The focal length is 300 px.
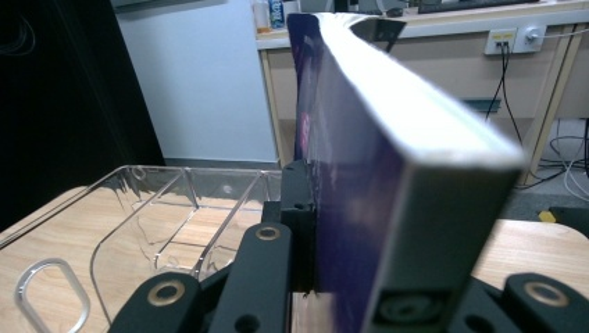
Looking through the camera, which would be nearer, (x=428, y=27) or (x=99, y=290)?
(x=99, y=290)

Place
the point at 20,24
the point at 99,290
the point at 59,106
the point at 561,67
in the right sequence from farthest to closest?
the point at 59,106 > the point at 20,24 > the point at 561,67 > the point at 99,290

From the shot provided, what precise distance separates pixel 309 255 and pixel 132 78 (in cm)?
176.7

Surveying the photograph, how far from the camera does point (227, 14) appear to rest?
1.352m

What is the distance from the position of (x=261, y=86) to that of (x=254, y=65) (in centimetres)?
10.4

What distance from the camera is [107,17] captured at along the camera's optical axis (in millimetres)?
1403

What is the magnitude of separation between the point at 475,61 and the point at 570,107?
39.7 centimetres

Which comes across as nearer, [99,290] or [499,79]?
[99,290]

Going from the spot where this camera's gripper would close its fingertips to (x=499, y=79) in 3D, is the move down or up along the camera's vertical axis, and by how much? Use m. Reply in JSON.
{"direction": "up", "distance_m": 0.331}

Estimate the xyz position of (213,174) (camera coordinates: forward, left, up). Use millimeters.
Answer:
(281, 75, -7)

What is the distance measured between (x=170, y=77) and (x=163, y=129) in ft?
1.155

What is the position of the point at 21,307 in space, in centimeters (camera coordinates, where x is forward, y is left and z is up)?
(22.6, 20.4, -10.6)

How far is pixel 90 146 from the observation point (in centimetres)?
152.8

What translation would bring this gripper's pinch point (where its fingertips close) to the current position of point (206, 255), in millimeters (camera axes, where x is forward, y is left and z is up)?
(70, 62, -48)

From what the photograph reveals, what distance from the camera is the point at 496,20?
3.351 ft

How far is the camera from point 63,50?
1.302 m

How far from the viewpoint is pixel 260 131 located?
5.341 feet

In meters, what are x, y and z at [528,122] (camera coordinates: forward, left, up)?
(1.170, -0.917, 0.170)

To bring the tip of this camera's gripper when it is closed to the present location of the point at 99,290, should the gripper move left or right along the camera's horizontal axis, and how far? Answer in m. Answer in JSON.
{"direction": "left", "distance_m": 0.139}

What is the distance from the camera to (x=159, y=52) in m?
1.548

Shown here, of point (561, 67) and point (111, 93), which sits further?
point (111, 93)

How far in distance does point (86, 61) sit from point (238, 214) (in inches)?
59.36

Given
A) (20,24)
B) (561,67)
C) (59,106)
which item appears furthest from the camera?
(59,106)

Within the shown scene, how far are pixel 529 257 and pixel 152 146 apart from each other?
1776mm

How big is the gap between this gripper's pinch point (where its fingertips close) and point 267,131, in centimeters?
152.2

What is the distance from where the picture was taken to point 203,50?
4.847 feet

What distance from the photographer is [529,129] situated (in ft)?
3.865
